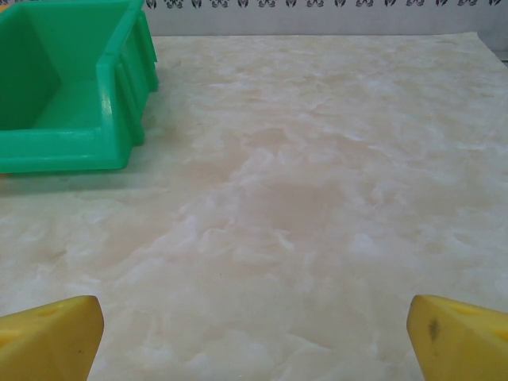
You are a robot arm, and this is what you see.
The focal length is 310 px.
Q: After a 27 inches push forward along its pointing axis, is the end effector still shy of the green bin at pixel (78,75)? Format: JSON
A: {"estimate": false}
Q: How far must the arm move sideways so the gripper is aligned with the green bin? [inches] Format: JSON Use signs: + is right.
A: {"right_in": -7.4}
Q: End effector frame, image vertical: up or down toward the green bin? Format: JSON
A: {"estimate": "up"}
